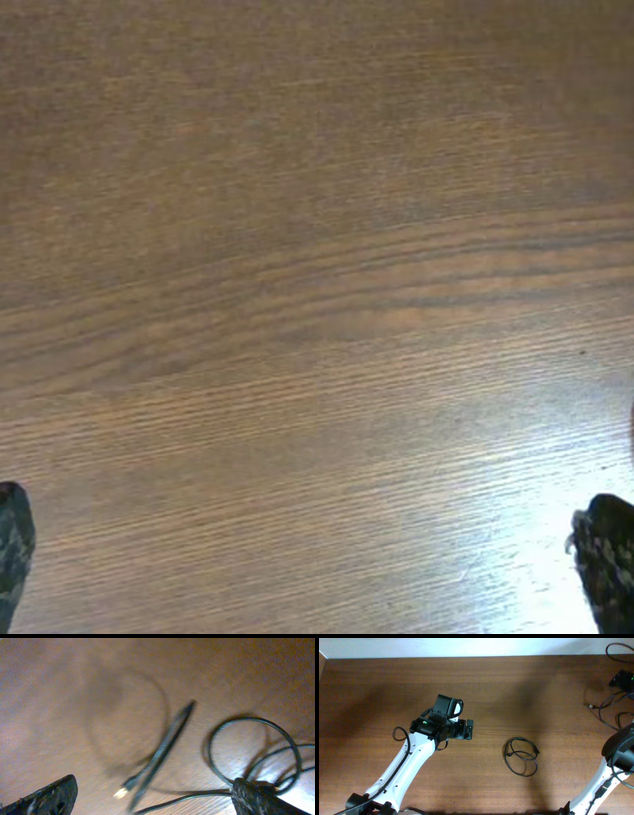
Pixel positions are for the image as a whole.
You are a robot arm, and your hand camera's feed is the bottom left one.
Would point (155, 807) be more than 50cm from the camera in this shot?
no

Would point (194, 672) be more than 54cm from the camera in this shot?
no

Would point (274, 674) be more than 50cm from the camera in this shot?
no

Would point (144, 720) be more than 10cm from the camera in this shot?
yes

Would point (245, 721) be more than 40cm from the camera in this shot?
no

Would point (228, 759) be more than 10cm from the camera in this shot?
yes

